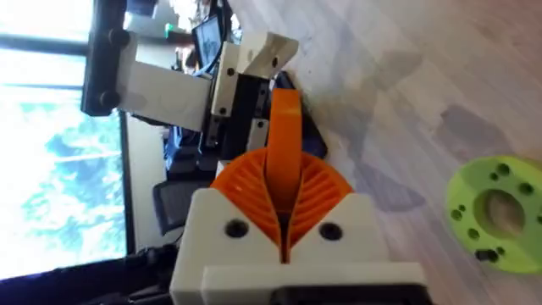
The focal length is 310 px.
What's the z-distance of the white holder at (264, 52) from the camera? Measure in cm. 27.9 cm
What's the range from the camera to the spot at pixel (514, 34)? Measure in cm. 24.6 cm
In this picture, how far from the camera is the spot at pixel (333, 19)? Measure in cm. 44.7 cm
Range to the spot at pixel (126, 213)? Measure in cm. 173.4 cm
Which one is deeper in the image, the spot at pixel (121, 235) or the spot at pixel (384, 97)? the spot at pixel (121, 235)
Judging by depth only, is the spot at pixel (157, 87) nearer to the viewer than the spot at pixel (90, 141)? yes
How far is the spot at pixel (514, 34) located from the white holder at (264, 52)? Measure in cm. 20.3 cm
